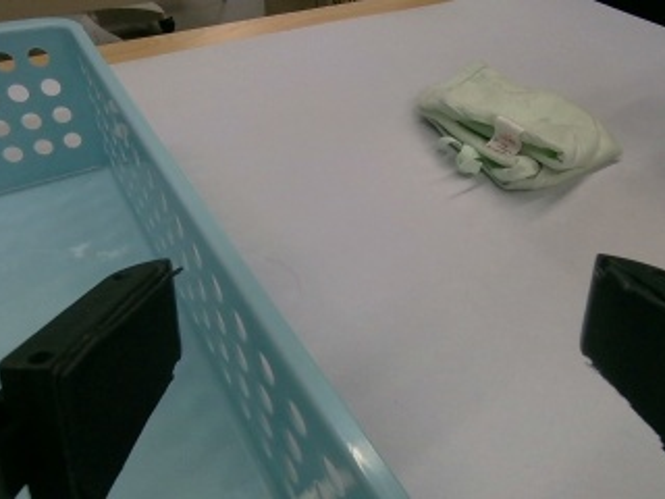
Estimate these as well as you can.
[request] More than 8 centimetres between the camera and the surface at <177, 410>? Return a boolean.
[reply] True
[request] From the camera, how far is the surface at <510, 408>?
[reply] 18.4 centimetres.
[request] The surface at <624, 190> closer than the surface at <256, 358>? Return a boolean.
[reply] False
